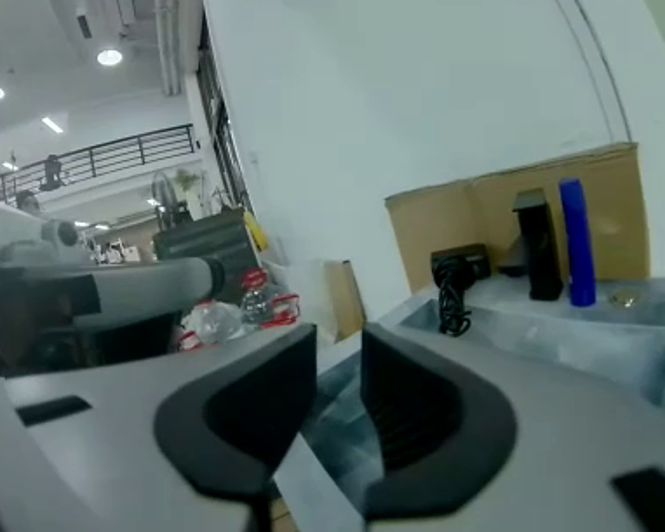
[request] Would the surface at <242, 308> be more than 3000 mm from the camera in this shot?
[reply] No.
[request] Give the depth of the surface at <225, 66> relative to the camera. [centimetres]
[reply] 167.1 cm or so.
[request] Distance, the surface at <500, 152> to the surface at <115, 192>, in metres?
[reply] They're about 6.567 m apart.
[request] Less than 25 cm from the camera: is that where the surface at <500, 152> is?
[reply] No.
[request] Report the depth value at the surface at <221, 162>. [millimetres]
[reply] Roughly 4440 mm from the viewpoint.
